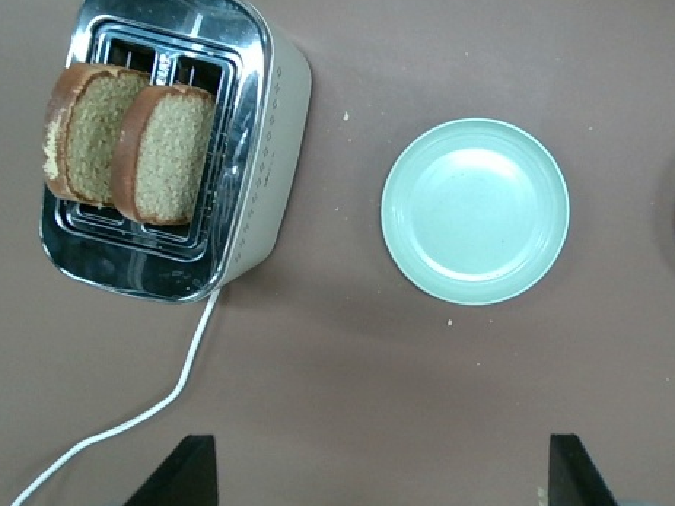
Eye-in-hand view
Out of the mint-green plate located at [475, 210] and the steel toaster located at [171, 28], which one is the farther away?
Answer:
The mint-green plate.
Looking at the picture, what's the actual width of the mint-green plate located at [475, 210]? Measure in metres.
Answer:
0.198 metres.
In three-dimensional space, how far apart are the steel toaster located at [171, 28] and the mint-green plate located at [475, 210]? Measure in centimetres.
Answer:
33.9 centimetres.
